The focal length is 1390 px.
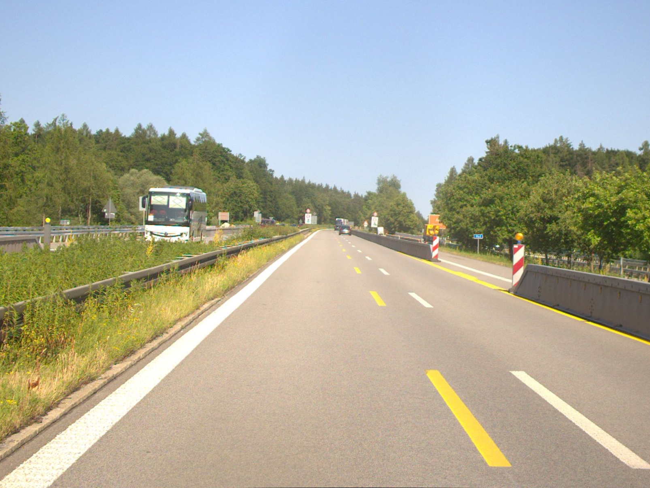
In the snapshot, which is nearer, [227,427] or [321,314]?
[227,427]

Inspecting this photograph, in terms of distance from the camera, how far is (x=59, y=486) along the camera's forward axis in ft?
27.3

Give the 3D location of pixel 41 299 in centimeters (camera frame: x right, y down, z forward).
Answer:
(-263, 51, 1296)

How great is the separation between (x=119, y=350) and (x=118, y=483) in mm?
6173

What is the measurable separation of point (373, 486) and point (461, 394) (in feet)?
15.4

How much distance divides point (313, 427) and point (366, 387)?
257 cm

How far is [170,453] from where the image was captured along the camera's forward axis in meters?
9.51

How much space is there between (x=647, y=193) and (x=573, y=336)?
102 feet

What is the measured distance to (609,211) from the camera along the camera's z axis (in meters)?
49.8

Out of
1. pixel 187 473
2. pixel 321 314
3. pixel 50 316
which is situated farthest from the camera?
pixel 321 314

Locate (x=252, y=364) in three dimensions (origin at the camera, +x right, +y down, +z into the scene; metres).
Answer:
(-0.81, 1.32, 15.38)

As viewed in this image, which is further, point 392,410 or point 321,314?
point 321,314

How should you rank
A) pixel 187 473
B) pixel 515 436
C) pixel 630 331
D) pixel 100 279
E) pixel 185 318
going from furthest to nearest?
pixel 630 331 > pixel 185 318 > pixel 100 279 > pixel 515 436 > pixel 187 473

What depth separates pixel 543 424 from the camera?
1100 centimetres

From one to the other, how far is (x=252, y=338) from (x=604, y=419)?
8.07 meters

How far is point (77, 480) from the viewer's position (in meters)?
8.46

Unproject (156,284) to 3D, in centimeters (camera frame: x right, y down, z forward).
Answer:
(-235, 56, 1953)

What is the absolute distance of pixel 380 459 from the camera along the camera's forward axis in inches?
367

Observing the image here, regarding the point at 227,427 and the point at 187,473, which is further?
the point at 227,427

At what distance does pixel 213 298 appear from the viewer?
24.2 m

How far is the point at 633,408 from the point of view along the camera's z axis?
12.1 meters

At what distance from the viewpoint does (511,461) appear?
30.5 feet

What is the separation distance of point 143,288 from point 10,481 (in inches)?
392
